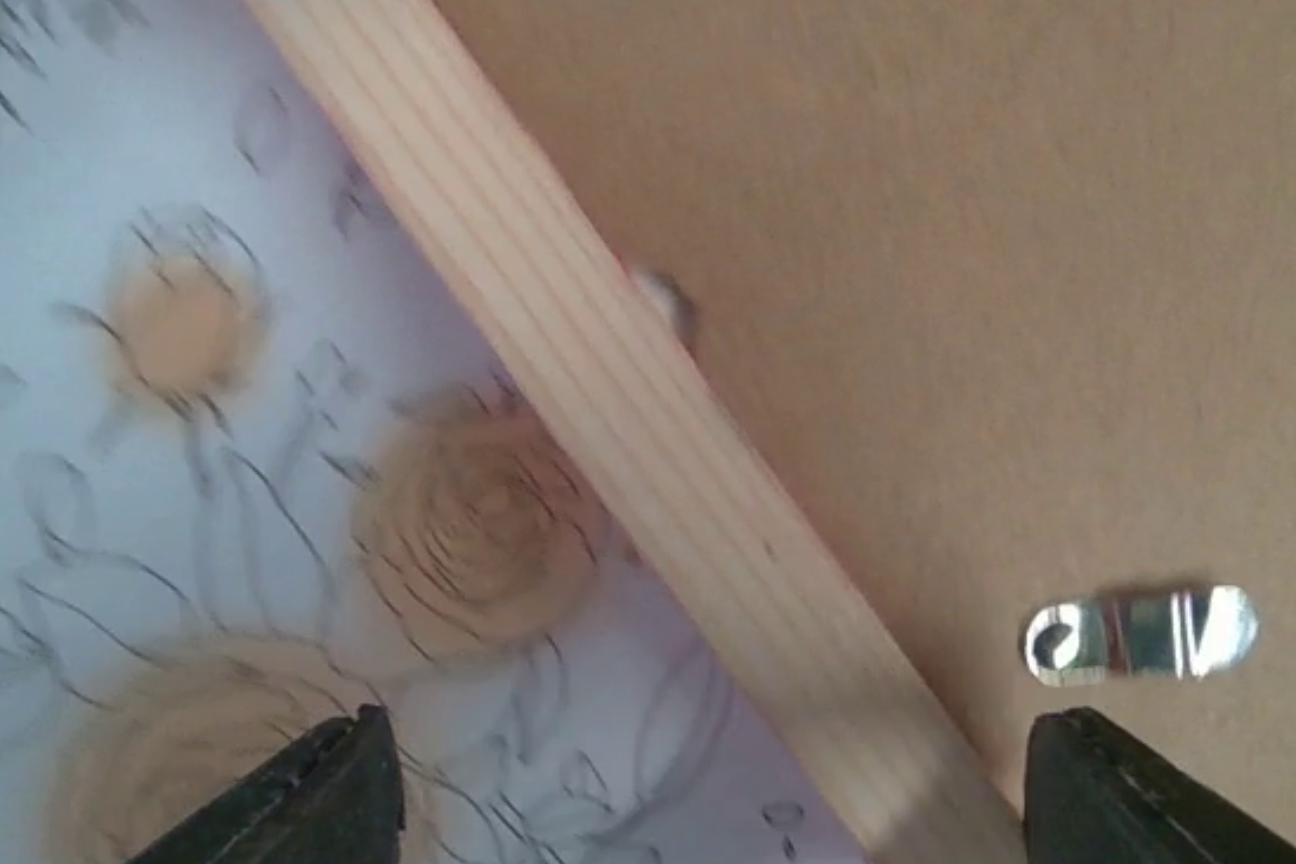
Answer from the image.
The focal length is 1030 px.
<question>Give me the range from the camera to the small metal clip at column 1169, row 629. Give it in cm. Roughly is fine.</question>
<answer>It's 12 cm away.</answer>
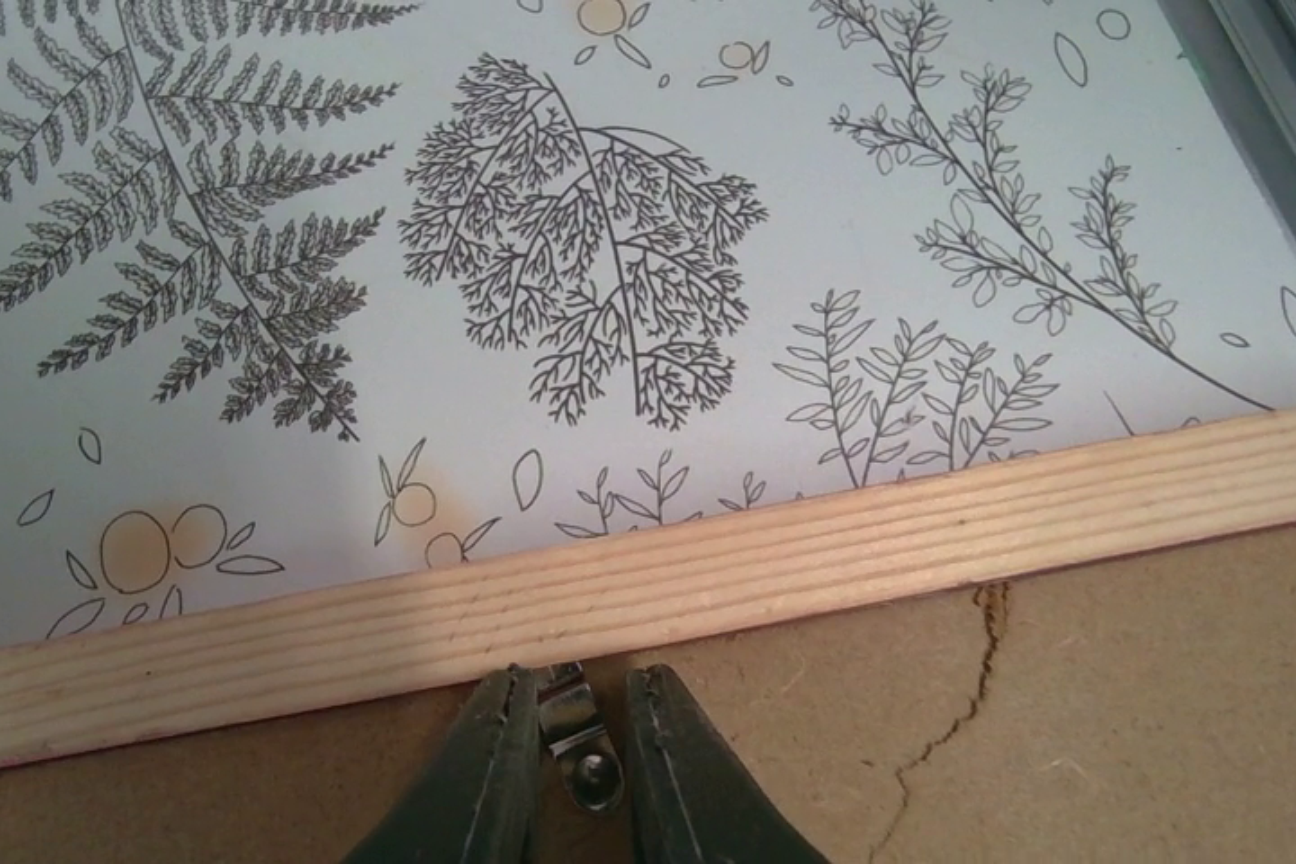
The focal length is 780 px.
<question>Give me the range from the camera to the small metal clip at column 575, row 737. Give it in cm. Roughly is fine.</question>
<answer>It's 10 cm away.</answer>
